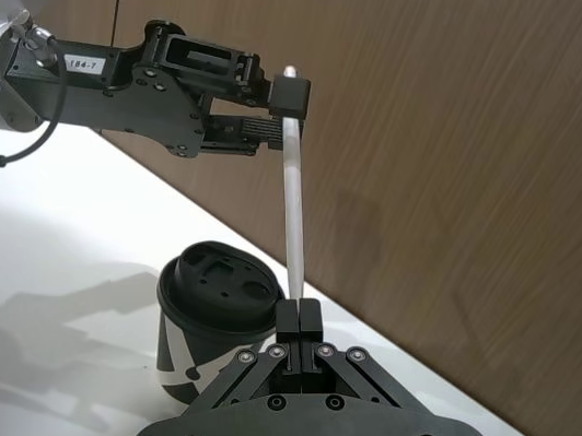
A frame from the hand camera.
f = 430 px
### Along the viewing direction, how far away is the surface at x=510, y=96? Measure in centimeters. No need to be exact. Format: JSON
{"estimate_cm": 36}

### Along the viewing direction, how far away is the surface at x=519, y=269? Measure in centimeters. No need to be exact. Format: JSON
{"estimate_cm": 38}

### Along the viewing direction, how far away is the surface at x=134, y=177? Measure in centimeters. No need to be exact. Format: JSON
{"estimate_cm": 60}

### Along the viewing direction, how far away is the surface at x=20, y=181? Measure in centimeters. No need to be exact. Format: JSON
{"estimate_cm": 50}

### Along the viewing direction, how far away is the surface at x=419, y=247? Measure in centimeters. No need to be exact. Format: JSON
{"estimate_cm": 43}

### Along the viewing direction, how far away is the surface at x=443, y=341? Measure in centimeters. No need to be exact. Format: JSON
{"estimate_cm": 44}

